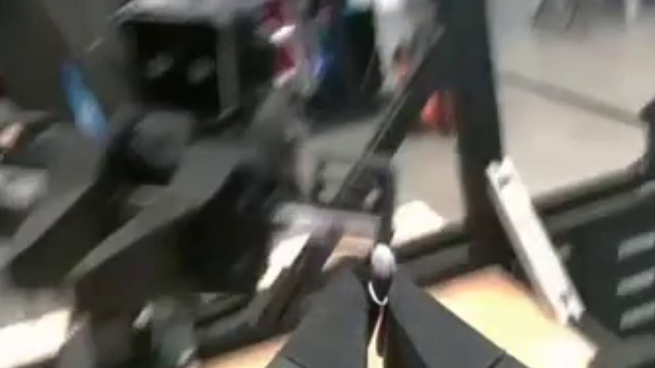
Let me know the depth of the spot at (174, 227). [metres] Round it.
0.21 m from the camera.

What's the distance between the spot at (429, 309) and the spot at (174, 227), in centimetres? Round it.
Best guess: 14 cm.

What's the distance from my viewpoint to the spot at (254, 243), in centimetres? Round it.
Roughly 24 cm.

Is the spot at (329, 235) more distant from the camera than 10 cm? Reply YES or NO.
YES

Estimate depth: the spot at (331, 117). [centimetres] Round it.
Looks like 375 cm.

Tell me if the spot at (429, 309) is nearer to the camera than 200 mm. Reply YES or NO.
YES

